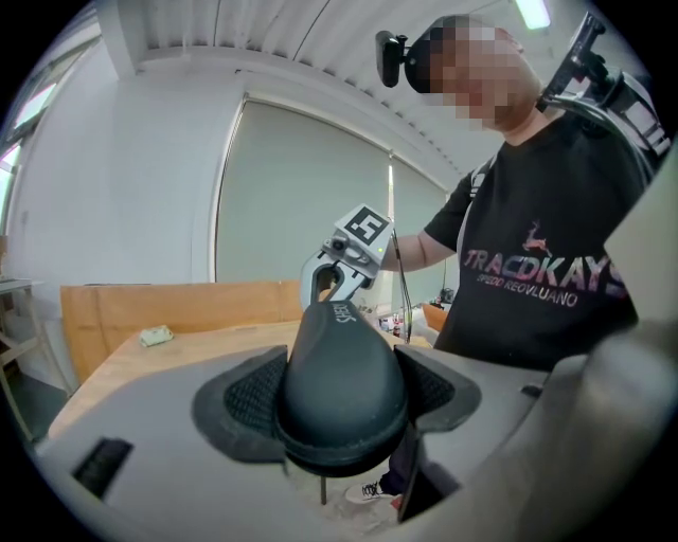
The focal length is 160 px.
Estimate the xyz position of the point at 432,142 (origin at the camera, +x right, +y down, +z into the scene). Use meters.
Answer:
(1.324, -1.812, 1.722)

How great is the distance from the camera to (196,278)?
74.1 cm

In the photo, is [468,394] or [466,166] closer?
[468,394]

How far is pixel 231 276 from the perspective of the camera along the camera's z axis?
98.7 cm

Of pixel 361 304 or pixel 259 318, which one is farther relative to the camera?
pixel 361 304

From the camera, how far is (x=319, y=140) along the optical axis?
125.2cm

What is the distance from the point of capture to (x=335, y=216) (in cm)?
139.8

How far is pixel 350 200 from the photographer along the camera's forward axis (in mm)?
1474

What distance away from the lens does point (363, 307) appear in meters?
1.535

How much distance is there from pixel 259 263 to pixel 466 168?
3.356 metres

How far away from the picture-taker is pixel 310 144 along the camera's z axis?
3.996 ft

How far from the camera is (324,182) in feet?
4.340

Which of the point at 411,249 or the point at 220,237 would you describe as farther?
the point at 220,237

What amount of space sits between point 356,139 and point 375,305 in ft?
6.009

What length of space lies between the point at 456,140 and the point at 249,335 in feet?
10.112

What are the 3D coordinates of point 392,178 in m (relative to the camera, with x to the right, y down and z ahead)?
(0.655, -1.129, 1.767)

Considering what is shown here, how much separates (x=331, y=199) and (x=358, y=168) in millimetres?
524
